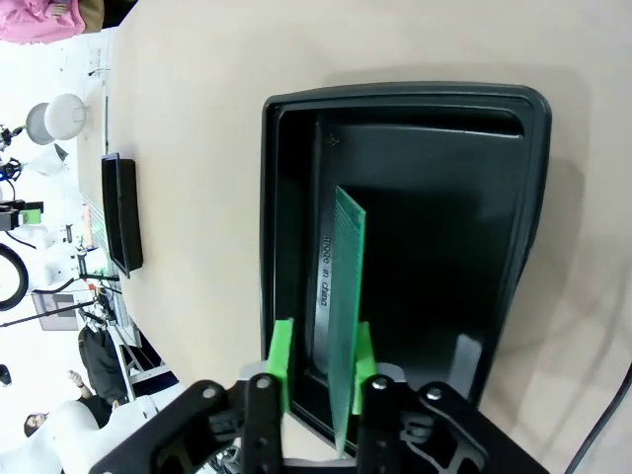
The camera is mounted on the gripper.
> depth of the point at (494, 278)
13.5 centimeters.
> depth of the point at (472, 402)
12.8 centimeters.
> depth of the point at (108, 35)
236.6 centimeters.
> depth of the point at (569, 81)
9.6 centimeters.
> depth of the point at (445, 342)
15.7 centimeters.
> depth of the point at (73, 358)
241.8 centimeters.
